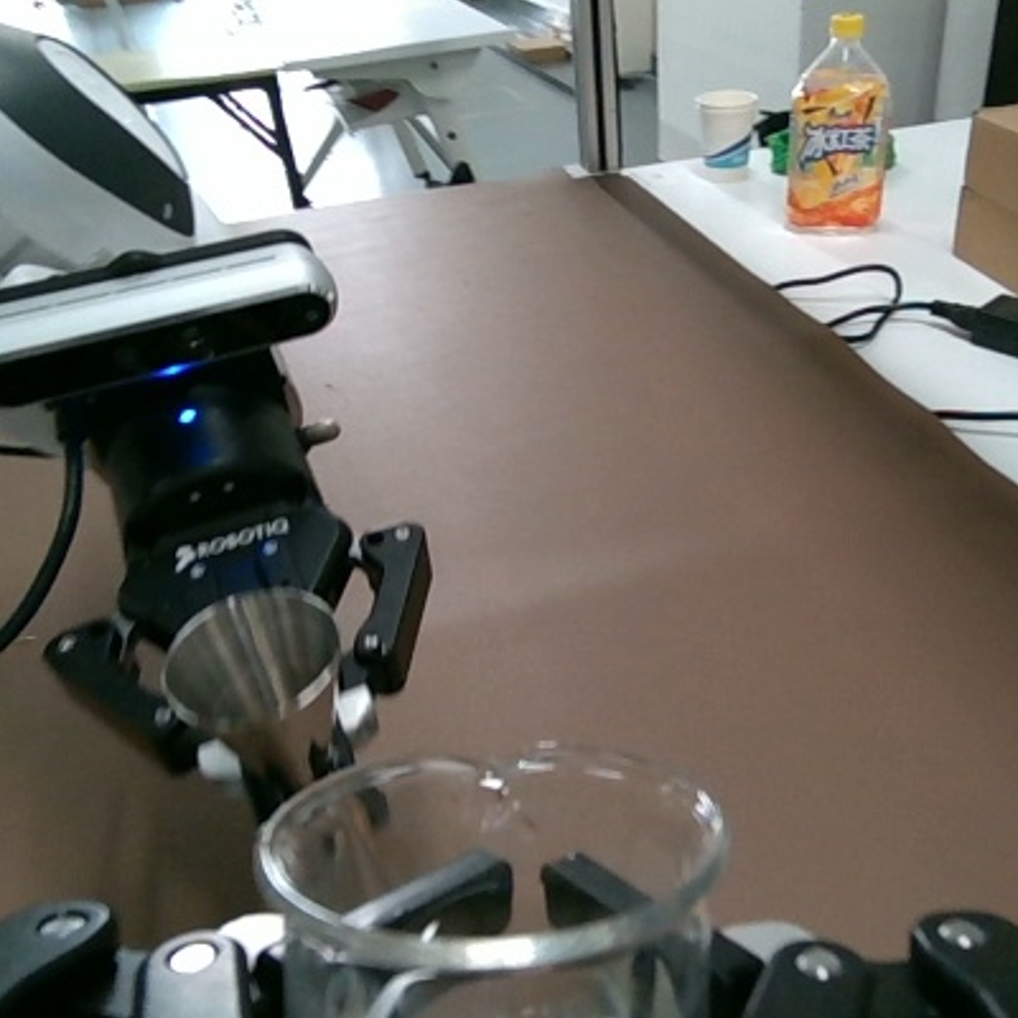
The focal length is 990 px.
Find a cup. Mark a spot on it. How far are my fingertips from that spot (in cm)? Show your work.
Where the fingertips would meet: pixel (540, 869), depth: about 16.4 cm
Cup: pixel (550, 937), depth: about 10.6 cm
Ahead = object depth - fingertip depth = 10.6 - 16.4 = -5.8 cm
Right of the fingertips: about 0.5 cm
Down from the fingertips: about -1.4 cm
Distance = sqrt(ahead^2 + right^2 + down^2) = sqrt((-5.8)^2 + 0.5^2 + (-1.4)^2) = 6.0 cm
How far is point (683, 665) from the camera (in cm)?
50.8
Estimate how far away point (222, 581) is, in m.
0.297
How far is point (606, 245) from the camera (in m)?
1.005
